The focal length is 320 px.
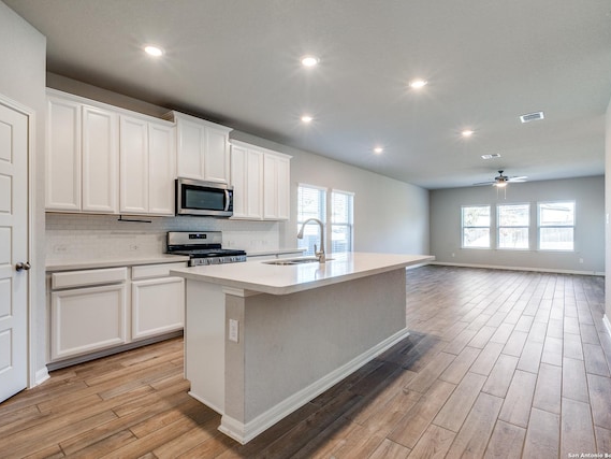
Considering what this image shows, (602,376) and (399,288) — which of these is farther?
(399,288)

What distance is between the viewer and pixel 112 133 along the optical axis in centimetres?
311

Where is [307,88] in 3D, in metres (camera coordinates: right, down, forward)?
(0.03, -1.44, 3.28)

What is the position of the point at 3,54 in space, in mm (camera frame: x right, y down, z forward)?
(-2008, -1168, 2220)

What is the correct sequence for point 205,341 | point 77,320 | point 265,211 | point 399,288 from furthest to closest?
point 265,211 > point 399,288 > point 77,320 > point 205,341

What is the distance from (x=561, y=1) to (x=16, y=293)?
4.10m

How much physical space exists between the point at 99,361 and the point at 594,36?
479cm

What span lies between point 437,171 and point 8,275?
746cm

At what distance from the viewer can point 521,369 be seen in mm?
2613

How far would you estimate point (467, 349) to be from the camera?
120 inches

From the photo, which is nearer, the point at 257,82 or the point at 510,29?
the point at 510,29

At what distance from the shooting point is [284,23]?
2265 mm

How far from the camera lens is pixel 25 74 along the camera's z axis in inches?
93.9

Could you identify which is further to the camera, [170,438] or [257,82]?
[257,82]

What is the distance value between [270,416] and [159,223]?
2.63 meters

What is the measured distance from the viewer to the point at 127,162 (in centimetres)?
322

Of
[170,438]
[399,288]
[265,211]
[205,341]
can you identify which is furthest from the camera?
[265,211]

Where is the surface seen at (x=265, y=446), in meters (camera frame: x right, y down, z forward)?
(-0.21, 1.16, 1.72)

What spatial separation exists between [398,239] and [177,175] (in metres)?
6.56

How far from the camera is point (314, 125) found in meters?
4.38

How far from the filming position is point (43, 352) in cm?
258

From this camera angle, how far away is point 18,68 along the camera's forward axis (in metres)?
2.33

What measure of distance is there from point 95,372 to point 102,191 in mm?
1573
